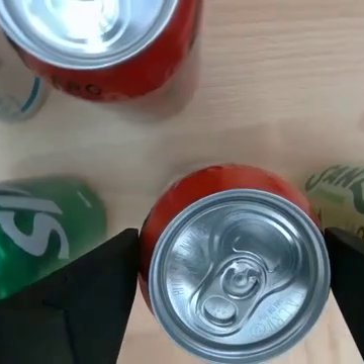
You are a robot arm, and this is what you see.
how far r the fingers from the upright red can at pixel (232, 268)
I estimate 1.8 cm.
